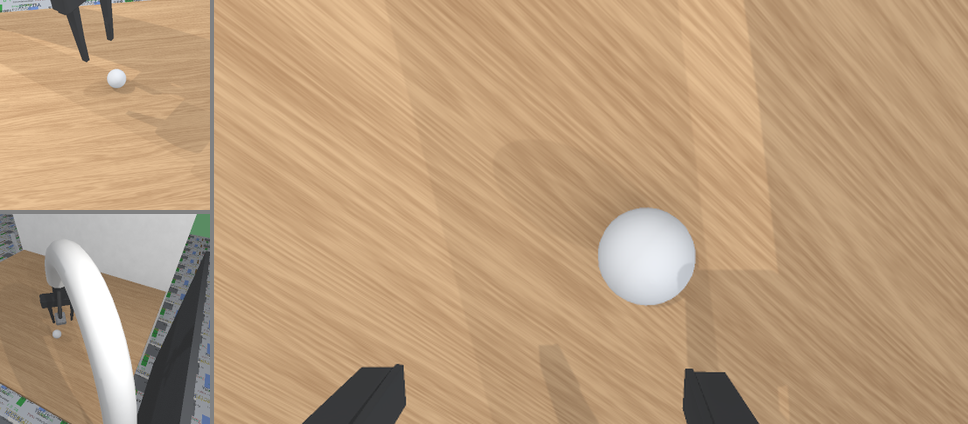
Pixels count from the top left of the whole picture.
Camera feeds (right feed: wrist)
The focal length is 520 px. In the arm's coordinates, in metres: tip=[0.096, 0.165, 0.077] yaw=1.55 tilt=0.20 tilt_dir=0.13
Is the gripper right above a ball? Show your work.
Ball: at (647, 256)
Where the gripper would land: (559, 191)
Error right in the image ≈ 0.034 m
Error up in the image ≈ -0.011 m
Image right, in the arm's axes = (cos(yaw), sin(yaw)) = (cos(1.55), sin(1.55)) = (0.021, 1.000)
Image up, in the arm's axes = (-sin(yaw), cos(yaw)) = (-1.000, 0.021)
Move = error right × image right + error up × image up = 0.034 × (0.021, 1.000) + (-0.011) × (-1.000, 0.021) = (0.012, 0.034) m
New position = tip + move = (0.096, 0.165) + (0.012, 0.034) = (0.108, 0.199) m
Distance to move = √(0.012² + 0.034²) = 0.036 m
Lined up (within 0.02 m)? 0.036 ≥ 0.02, so no
